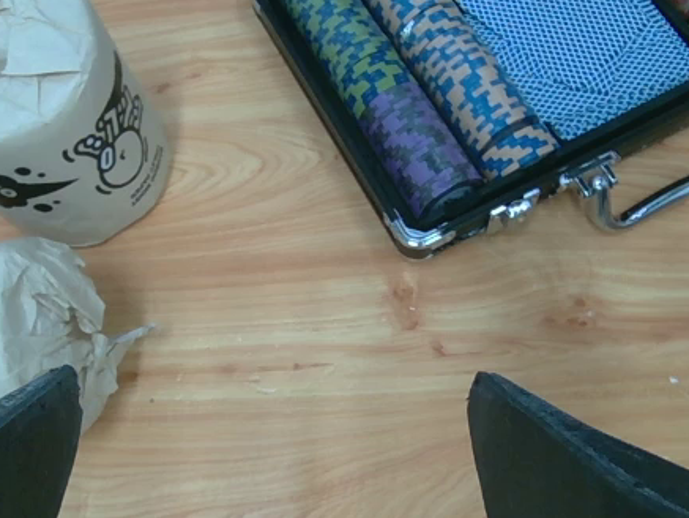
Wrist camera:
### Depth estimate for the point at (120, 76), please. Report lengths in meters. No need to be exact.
I'd say 0.34 meters.

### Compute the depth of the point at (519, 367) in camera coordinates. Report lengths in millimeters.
362 millimeters from the camera.

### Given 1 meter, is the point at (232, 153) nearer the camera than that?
Yes

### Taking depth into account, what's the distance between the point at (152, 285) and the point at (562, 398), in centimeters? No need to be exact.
approx 23 centimeters

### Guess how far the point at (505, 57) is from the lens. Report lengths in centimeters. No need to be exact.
Close to 40 centimeters.

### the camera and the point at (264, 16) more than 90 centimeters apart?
No

